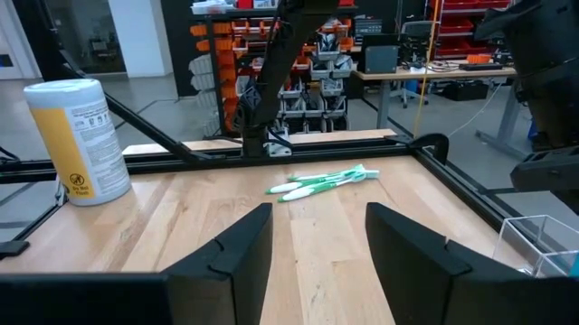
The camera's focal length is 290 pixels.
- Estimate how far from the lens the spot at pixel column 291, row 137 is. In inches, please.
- Around 31.5 in.
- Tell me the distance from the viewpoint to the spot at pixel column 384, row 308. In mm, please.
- Its depth is about 323 mm.
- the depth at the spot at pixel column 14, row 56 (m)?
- 4.824 m.
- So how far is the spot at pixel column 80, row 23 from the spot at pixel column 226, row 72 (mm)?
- Approximately 4198 mm.
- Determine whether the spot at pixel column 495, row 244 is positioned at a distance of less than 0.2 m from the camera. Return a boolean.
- false
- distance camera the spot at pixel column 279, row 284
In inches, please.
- 14.1 in or so.
